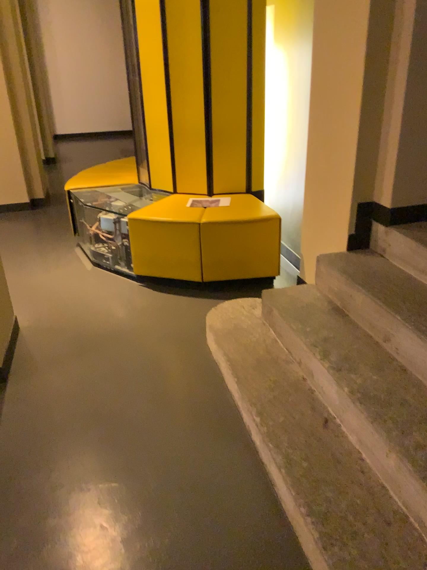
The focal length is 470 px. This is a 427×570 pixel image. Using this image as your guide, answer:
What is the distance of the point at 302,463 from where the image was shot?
159 centimetres

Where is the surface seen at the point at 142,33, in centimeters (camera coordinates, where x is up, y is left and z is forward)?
(166, 48, 320)

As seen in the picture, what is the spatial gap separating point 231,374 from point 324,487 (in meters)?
0.70

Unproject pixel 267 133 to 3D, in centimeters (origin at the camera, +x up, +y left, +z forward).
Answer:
(102, -38, 332)

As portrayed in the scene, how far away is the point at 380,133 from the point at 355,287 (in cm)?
74

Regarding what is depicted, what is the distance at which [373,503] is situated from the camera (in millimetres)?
1442

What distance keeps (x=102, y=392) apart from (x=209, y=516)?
0.85m

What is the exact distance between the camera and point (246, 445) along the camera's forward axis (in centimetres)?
186

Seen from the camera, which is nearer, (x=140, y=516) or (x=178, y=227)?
(x=140, y=516)

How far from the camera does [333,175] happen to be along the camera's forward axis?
255cm

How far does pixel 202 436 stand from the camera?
1.92 meters

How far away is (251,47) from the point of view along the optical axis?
3.12 m

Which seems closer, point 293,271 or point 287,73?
point 287,73

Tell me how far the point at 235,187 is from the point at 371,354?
1906 mm

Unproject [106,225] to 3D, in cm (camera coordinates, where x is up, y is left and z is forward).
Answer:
(40, 78, 347)

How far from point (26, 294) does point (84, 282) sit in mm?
387

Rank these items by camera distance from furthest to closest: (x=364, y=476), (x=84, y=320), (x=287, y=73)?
(x=287, y=73), (x=84, y=320), (x=364, y=476)

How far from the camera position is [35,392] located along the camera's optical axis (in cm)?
222

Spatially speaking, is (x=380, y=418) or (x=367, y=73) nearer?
(x=380, y=418)

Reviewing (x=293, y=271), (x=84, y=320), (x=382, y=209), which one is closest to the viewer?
(x=382, y=209)

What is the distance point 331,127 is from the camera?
8.13ft

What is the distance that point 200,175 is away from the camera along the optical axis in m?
3.46

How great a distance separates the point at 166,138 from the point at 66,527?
2665mm
